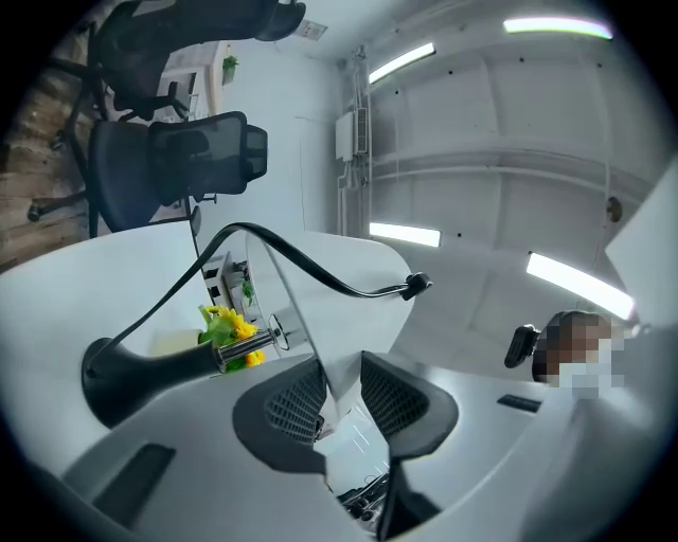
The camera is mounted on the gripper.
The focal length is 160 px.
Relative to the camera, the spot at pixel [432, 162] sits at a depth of 210 cm.
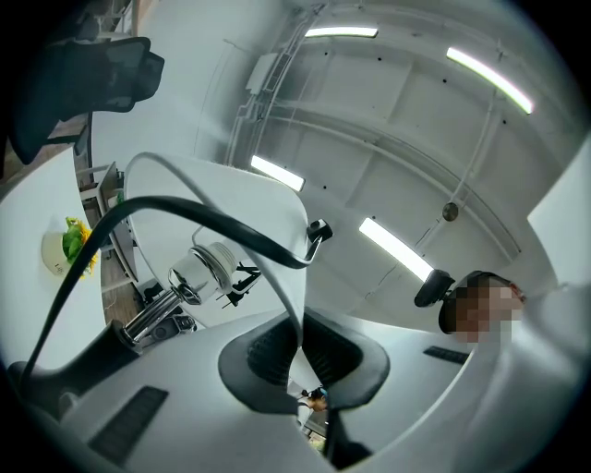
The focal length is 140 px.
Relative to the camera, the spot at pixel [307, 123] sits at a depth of 220 cm.
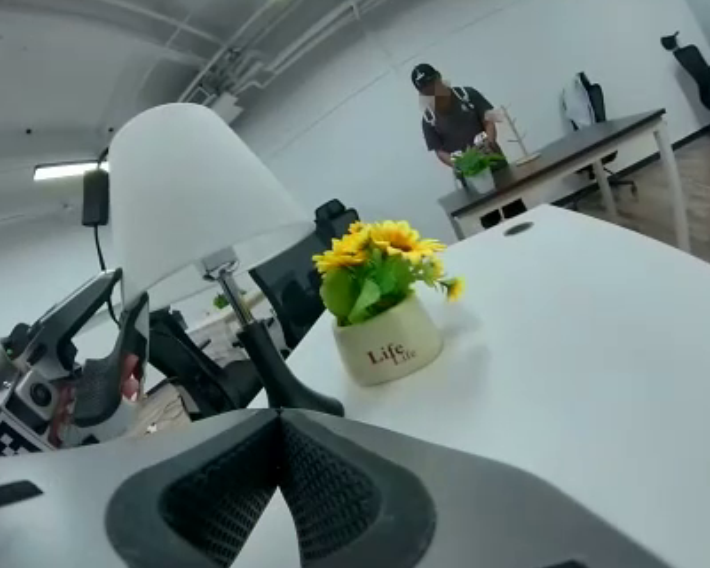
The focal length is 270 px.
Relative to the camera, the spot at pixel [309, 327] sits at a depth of 144 cm.
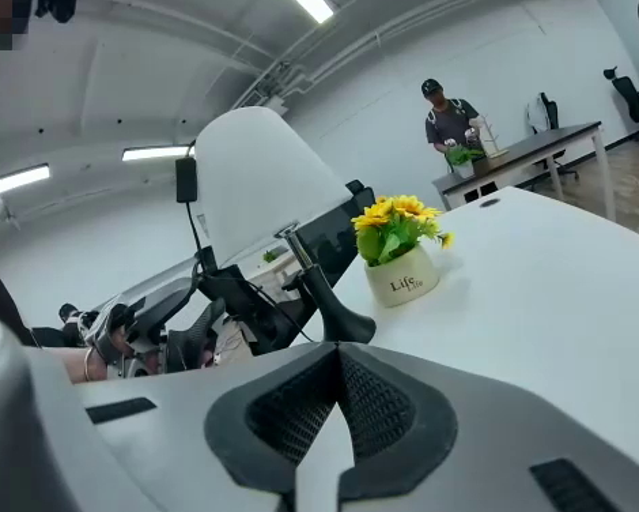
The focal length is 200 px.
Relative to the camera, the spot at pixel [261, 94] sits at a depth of 254 cm.
